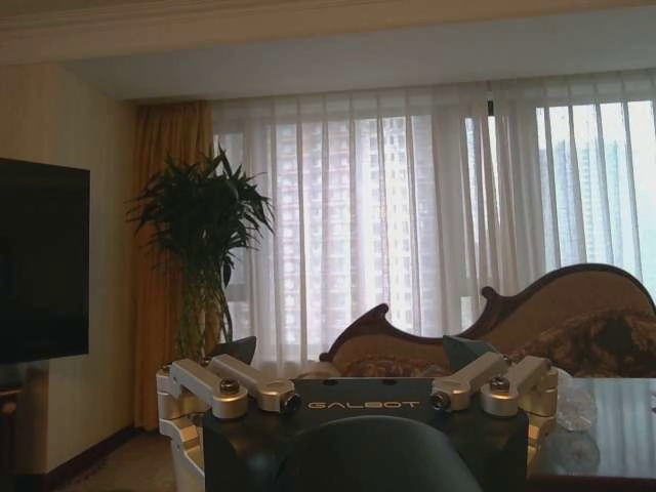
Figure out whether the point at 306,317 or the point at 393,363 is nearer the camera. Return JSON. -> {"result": "point at 393,363"}
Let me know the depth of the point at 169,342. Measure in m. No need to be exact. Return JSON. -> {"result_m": 2.8}
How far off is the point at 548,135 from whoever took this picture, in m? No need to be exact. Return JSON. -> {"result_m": 2.8}
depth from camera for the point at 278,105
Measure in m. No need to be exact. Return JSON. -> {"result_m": 2.9}
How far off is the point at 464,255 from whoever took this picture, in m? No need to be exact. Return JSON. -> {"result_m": 2.7}
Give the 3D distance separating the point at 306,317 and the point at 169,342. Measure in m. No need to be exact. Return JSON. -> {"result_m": 1.0}
